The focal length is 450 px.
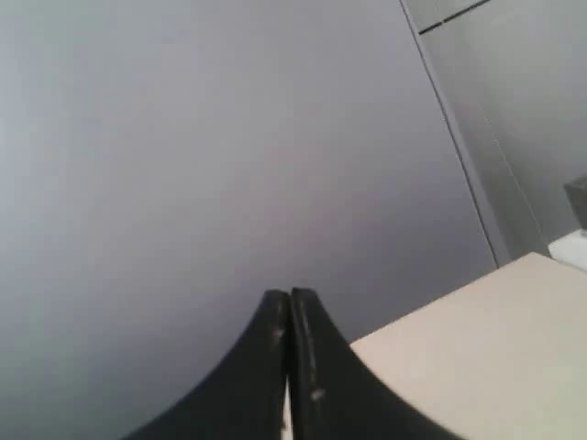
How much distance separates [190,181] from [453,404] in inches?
22.10

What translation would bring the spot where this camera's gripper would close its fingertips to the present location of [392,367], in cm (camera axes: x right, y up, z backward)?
(13.3, -18.8, -48.1)

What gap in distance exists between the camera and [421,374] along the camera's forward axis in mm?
564

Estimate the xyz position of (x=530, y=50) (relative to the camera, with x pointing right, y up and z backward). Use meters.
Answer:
(0.413, 0.260, -0.792)

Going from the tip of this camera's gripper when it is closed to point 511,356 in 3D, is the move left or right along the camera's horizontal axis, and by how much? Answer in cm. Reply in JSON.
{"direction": "right", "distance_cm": 25.2}

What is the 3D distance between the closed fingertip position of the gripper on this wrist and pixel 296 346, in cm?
3.0

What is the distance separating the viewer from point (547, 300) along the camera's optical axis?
59.1 cm

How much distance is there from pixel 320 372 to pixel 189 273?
2.673 ft

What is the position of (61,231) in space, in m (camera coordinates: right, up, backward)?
(-0.410, -0.055, -0.812)

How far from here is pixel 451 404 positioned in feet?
1.630

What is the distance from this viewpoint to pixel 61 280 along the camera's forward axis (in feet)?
2.698

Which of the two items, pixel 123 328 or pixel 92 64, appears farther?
pixel 123 328

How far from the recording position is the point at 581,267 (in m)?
0.624

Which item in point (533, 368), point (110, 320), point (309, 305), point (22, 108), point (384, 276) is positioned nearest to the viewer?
point (309, 305)

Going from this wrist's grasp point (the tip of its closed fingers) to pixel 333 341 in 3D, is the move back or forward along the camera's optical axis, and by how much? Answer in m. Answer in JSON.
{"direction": "back", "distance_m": 0.032}

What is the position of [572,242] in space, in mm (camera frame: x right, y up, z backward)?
(413, -62, -672)

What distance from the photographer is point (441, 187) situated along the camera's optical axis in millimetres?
926

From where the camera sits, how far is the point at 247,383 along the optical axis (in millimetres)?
73

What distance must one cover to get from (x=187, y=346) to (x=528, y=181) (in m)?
0.749

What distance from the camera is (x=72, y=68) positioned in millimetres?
782

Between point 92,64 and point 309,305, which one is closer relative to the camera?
point 309,305

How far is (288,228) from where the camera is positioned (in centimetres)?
88.1

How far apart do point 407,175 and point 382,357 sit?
40.0 centimetres

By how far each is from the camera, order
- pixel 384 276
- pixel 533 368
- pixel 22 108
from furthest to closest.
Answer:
pixel 384 276 → pixel 22 108 → pixel 533 368

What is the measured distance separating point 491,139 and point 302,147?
0.397 m

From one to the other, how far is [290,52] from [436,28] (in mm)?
301

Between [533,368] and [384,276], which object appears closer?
[533,368]
